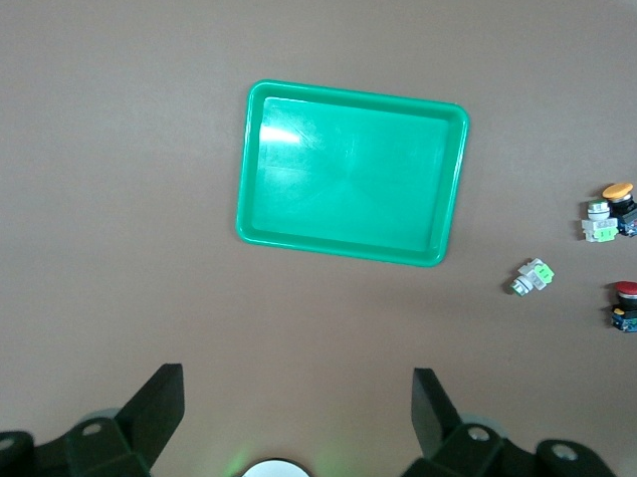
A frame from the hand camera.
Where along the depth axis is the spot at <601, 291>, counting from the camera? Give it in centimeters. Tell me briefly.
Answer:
From the viewpoint of this photo, the spot at <601, 291> is 64.6 cm away.
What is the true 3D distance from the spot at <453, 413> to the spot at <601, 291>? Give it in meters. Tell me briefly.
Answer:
The spot at <453, 413> and the spot at <601, 291> are 0.687 m apart.
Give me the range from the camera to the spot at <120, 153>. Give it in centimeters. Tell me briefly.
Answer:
From the lens, the spot at <120, 153> is about 63.6 cm away.
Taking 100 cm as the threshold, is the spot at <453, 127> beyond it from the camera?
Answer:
no
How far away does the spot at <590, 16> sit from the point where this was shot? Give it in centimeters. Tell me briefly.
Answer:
From where the picture was taken, the spot at <590, 16> is about 57.4 cm away.
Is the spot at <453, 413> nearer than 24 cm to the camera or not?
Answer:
yes
